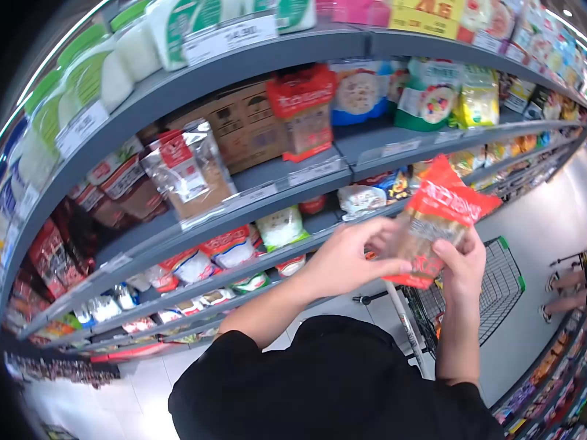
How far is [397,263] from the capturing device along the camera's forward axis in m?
0.265

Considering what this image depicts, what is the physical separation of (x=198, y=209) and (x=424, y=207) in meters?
0.379

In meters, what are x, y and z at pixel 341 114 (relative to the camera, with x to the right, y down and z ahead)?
(0.102, -0.245, 0.467)

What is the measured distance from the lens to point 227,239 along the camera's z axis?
53.9 centimetres

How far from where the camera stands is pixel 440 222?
24.0 cm

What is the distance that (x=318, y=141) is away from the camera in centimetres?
43.2

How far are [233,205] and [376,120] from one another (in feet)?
1.321

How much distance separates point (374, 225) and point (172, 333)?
138.7cm

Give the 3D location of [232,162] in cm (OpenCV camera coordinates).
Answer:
(-12.7, -11.7, 43.8)

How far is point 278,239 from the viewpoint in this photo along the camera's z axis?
2.078 ft

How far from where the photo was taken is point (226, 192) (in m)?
0.407

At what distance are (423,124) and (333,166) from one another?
290mm

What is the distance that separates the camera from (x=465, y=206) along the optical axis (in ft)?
0.721

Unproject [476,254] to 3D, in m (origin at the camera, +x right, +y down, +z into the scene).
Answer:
(0.257, 0.046, 0.238)

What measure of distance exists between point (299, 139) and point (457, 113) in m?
0.448

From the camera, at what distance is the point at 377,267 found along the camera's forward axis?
26.9 centimetres

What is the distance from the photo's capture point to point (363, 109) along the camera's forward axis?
454 millimetres
